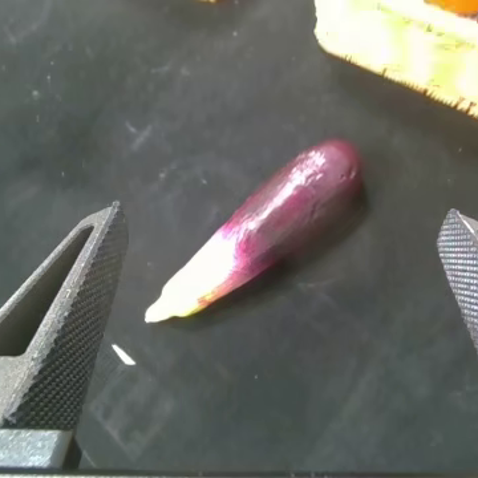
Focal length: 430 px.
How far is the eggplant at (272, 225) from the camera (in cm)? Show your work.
Physical size ~ 16.4 cm
Opposite edges: (162, 320), (358, 152)
Size in pixels = sqrt((358 - 162)**2 + (320 - 152)**2) = 258 px
Distance from the camera = focal length * physical size / size in pixels = 430 * 16.4 / 258 = 27.3 cm
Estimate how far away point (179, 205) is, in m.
0.316
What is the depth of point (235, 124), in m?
0.324
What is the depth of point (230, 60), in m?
0.342
